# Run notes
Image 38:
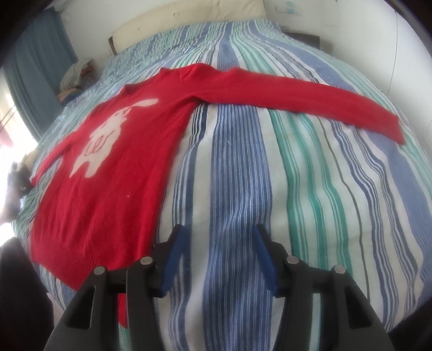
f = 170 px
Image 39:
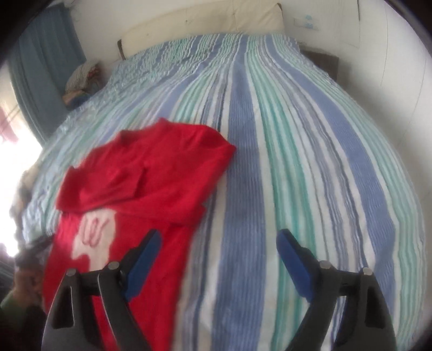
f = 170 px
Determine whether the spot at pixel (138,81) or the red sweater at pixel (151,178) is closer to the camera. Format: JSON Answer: {"result": "red sweater at pixel (151,178)"}
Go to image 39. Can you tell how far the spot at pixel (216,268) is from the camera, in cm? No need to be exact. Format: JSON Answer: {"result_cm": 17}
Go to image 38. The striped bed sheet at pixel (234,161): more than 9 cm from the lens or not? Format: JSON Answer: {"result": true}
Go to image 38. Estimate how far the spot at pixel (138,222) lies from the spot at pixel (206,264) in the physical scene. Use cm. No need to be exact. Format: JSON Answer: {"result_cm": 7}
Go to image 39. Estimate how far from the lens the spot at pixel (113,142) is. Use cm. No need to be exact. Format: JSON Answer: {"result_cm": 35}
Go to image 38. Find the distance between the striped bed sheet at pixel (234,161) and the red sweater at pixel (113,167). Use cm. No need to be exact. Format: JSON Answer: {"result_cm": 16}
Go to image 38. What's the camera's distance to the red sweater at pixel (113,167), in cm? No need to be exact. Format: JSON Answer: {"result_cm": 19}
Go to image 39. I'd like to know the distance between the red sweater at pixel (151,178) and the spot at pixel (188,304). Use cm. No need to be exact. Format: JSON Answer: {"result_cm": 20}
